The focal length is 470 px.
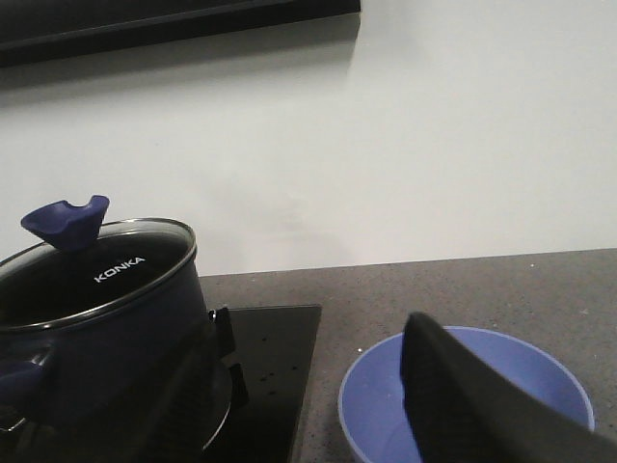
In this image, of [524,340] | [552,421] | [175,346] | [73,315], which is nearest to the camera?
[552,421]

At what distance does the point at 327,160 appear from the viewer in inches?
22.52

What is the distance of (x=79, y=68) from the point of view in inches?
22.34

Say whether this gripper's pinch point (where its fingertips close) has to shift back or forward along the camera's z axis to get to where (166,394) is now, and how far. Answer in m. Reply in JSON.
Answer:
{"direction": "back", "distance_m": 0.038}

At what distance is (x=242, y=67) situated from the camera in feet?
1.776

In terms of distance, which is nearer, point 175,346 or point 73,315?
point 73,315

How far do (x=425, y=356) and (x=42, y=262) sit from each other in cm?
34.2

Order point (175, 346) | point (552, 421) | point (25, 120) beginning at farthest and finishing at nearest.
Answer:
point (25, 120) > point (175, 346) > point (552, 421)

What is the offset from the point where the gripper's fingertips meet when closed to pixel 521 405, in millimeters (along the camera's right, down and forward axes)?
(32, -3, -43)

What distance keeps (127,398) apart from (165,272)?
0.263 metres

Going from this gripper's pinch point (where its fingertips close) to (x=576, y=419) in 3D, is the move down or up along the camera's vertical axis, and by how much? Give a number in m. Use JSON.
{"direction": "down", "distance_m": 0.083}

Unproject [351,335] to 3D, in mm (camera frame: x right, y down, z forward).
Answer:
(40, 118, 489)

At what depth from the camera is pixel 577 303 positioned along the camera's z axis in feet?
1.591

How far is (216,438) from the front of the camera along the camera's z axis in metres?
0.379

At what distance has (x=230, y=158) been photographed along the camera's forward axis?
586 millimetres

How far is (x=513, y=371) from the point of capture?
0.338 m

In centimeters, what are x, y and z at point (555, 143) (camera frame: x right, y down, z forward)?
(27.2, -8.7, 53.1)

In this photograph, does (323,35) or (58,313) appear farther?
(323,35)

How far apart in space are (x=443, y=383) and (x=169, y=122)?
1.807ft

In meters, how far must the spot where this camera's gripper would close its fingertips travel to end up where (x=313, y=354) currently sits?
0.367

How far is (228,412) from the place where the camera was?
1.323 ft

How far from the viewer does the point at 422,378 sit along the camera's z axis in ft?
0.326

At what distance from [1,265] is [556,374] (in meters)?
0.417

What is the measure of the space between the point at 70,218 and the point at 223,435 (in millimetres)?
205

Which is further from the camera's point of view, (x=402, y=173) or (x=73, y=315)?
(x=402, y=173)

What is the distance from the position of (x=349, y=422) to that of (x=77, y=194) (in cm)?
50.4

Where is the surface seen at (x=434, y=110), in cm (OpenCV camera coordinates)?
(13.7, -12.5, 53.4)
